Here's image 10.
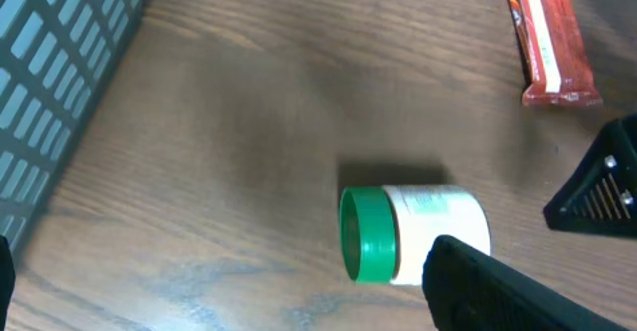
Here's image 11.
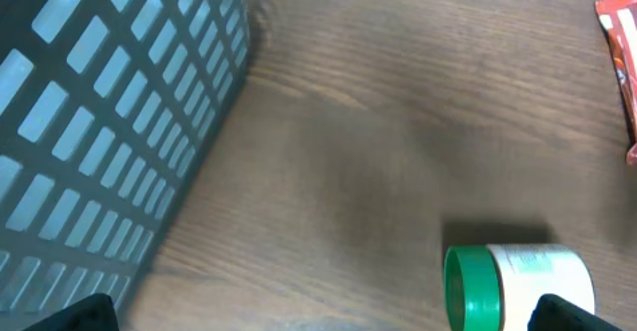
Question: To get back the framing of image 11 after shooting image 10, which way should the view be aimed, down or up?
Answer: Up

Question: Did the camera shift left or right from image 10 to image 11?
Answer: Left

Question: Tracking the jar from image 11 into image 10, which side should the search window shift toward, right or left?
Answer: Left

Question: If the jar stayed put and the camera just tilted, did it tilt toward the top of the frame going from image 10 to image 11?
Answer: Yes

